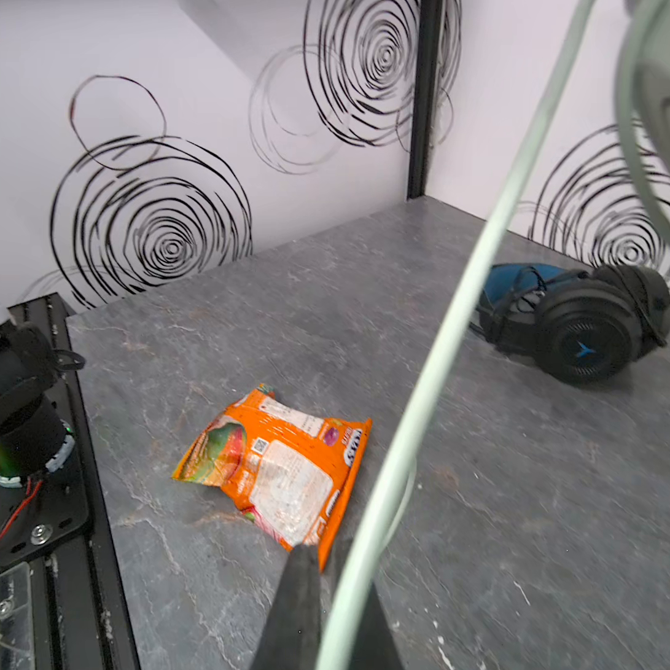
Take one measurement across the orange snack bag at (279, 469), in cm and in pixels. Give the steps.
Real span ≈ 14.1 cm
Edge pixels: (196, 439), (349, 495)
Span in the image = √((349 - 196)² + (495 - 439)²) = 163 px
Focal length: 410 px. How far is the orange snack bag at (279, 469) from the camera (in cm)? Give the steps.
Depth = focal length × real span / span in the image = 410 × 14.1 / 163 = 35.5 cm
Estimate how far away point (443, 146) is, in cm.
86.4
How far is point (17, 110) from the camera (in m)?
0.52
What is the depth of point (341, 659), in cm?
6.2
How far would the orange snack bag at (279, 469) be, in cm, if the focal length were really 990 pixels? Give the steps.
Depth = focal length × real span / span in the image = 990 × 14.1 / 163 = 85.6 cm
